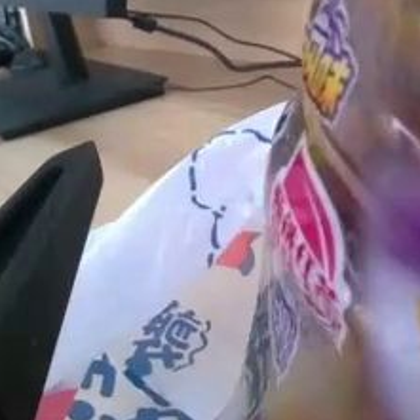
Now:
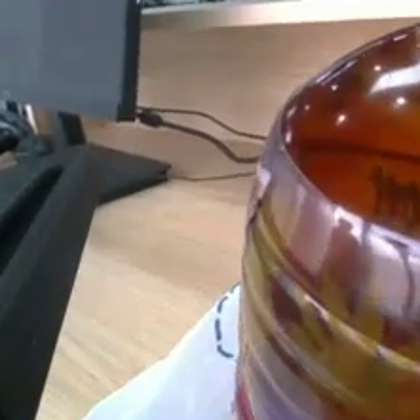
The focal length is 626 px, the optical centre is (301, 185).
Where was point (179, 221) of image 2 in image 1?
[172, 130]
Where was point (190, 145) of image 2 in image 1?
[187, 59]
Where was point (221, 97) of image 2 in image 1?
[221, 12]
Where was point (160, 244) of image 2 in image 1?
[151, 150]
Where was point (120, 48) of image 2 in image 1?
out of view
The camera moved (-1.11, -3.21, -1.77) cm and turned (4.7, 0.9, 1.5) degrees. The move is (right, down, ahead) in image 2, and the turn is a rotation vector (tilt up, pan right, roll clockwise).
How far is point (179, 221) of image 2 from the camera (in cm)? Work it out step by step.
In image 1: (172, 130)
Lens distortion: small
Without the rotation = (172, 130) rotated by (-4.7, -0.9, -1.5) degrees = (161, 185)
Parallax in y = 185 - 221 = -36 px
Pixels from centre = 185 - 185 = 0 px
Depth = (focal length · move down - pixels from centre · move ahead) / parallax = (626 · (-3.21) - 0 · (-1.77)) / (-36) = (-2009.46 - 0) / (-36) = -2009.46 / (-36) = 55.8 cm
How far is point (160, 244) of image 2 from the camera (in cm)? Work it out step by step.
In image 1: (151, 150)
Lens distortion: small
Without the rotation = (151, 150) rotated by (-4.7, -0.9, -1.5) degrees = (141, 205)
Parallax in y = 205 - 244 = -39 px
Pixels from centre = 205 - 185 = 20 px
Depth = (focal length · move down - pixels from centre · move ahead) / parallax = (626 · (-3.21) - 20 · (-1.77)) / (-39) = (-2009.46 - (-35.4)) / (-39) = -1974.06 / (-39) = 50.6 cm
